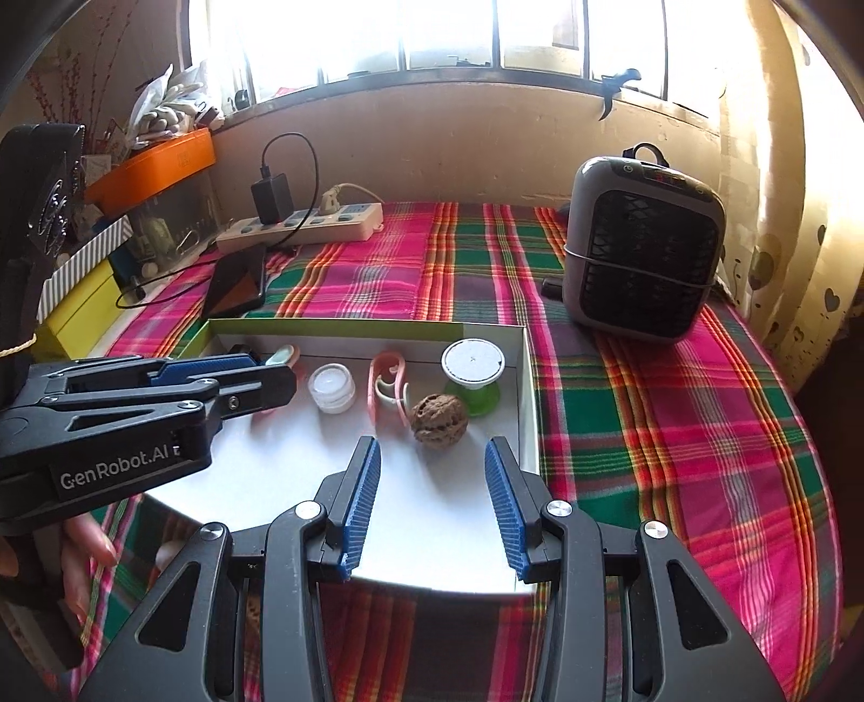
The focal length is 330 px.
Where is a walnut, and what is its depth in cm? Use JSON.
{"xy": [438, 418], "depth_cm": 16.1}
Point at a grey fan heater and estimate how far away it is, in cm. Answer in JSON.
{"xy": [646, 249], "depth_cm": 17.5}
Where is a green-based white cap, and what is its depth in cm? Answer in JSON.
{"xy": [471, 372], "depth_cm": 17.2}
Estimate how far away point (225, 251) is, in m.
0.414
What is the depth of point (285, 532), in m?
0.068
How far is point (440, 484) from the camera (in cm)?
16.2
